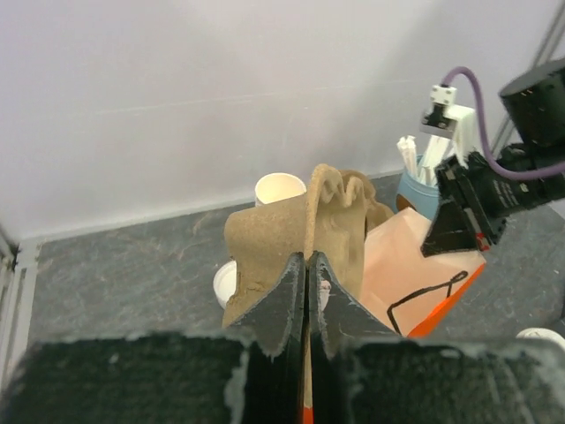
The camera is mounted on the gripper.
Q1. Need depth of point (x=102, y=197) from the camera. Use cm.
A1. Looks like 77.2 cm.

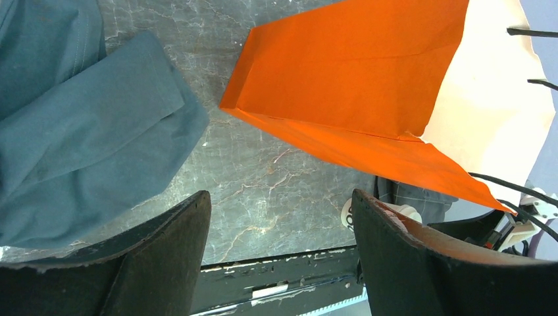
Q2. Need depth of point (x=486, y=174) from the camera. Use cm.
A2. Looks like 30.0 cm.

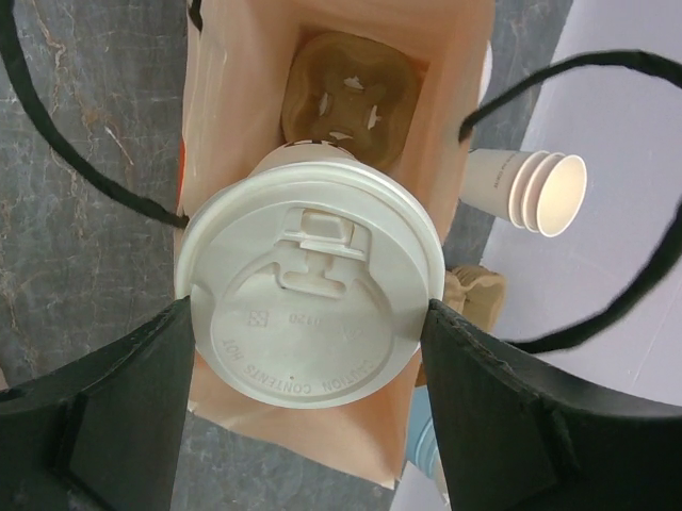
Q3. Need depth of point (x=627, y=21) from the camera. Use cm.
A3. Looks like 62.3 cm.

